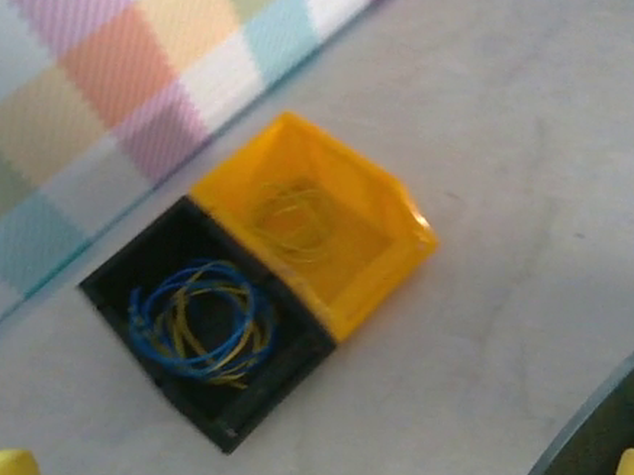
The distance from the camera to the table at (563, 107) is 56.2 cm.
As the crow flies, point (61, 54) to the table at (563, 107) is 46.7 cm.
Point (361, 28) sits 68.7 cm from the camera.
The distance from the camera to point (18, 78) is 48.1 cm.
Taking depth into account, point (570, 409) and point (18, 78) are 51.3 cm apart.
